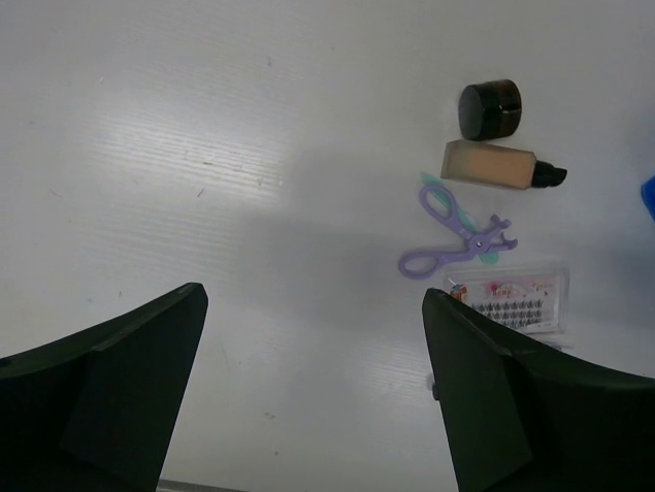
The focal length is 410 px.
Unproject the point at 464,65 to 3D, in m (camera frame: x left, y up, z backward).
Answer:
(-0.115, 0.152, -0.339)

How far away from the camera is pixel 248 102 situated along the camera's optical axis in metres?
0.330

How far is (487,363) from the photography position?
0.308 ft

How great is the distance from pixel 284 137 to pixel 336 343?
18.7cm

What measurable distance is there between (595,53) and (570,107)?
1.93 inches

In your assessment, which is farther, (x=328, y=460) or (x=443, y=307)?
(x=328, y=460)

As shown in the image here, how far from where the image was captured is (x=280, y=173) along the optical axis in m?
0.341

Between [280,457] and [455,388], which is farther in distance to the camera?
[280,457]

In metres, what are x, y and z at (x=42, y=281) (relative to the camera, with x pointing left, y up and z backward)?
(0.240, -0.030, -0.338)

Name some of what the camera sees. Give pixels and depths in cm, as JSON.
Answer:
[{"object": "lash pack", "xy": [511, 297], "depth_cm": 37.6}, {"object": "dark jar", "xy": [489, 108], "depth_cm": 30.4}, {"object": "tan bottle", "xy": [498, 166], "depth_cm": 32.5}]

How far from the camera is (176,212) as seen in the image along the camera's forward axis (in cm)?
33.9

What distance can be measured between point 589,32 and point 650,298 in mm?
255

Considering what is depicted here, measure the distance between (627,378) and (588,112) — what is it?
1.191 ft

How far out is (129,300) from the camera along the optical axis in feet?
1.137

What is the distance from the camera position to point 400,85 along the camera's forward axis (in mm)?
337

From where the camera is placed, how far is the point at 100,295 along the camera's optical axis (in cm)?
34.4

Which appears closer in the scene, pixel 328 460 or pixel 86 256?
pixel 86 256

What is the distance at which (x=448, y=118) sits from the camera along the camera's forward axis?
0.345 meters
